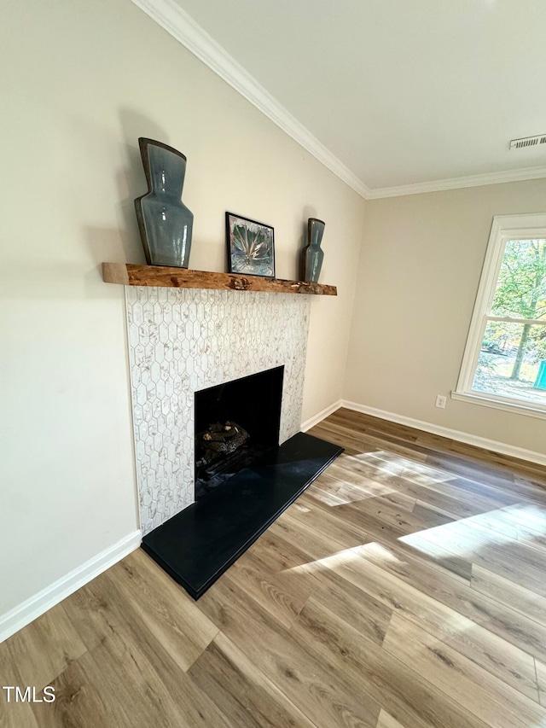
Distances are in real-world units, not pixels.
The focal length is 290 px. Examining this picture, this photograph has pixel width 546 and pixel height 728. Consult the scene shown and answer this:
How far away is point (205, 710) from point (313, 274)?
2295 mm

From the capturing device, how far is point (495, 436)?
2.70 m

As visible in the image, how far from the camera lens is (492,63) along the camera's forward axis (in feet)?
4.42

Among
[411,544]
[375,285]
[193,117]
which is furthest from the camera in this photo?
[375,285]

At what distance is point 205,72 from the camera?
4.53ft

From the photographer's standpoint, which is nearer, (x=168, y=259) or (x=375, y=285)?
(x=168, y=259)

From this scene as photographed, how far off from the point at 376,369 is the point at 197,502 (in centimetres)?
233

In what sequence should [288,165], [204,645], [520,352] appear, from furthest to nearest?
[520,352] → [288,165] → [204,645]

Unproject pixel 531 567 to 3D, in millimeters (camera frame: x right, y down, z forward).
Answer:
(1375, 1083, 1540)

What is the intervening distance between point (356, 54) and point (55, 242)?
5.11 feet

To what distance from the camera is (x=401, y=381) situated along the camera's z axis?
10.3 ft

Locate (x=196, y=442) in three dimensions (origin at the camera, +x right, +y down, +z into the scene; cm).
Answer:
(-50, 51, 189)

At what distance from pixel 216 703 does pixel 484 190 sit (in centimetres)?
362

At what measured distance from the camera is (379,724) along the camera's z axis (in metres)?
0.94

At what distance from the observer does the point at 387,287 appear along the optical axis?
307cm

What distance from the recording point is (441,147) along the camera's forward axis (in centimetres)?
206

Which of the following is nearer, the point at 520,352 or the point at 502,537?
the point at 502,537

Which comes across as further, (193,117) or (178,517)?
(178,517)

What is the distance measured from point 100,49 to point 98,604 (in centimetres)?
217

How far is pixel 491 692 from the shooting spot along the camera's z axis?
1036mm

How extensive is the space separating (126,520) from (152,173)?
1571 millimetres

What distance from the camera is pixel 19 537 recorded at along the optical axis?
1.10 m

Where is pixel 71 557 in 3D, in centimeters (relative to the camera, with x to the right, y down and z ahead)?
(-88, 85, 127)
